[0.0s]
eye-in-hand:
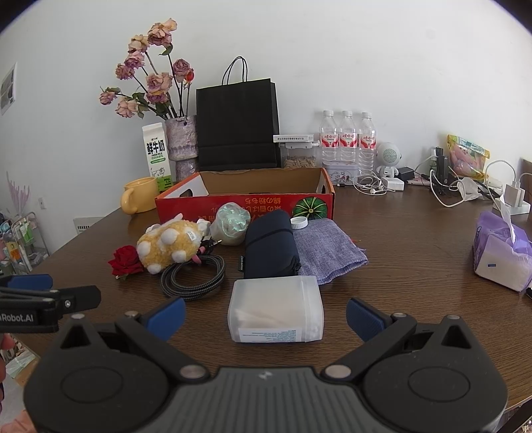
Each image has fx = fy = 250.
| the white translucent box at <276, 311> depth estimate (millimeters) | 209 |
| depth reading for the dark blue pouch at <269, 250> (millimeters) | 304 |
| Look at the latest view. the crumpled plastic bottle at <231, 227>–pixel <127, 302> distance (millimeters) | 188 |
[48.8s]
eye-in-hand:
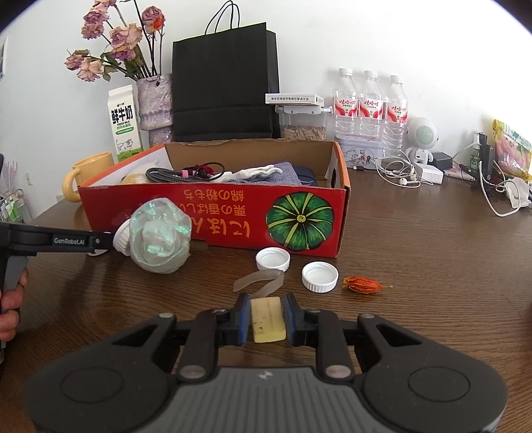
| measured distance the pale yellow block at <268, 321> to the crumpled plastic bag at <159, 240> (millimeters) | 118 |
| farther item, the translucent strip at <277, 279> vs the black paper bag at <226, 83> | black paper bag |
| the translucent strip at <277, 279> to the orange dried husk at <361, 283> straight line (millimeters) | 69 |
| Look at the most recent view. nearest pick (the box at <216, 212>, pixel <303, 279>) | pixel <303, 279> |
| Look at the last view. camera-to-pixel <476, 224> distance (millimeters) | 286 |
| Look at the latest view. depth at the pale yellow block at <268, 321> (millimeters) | 120 |
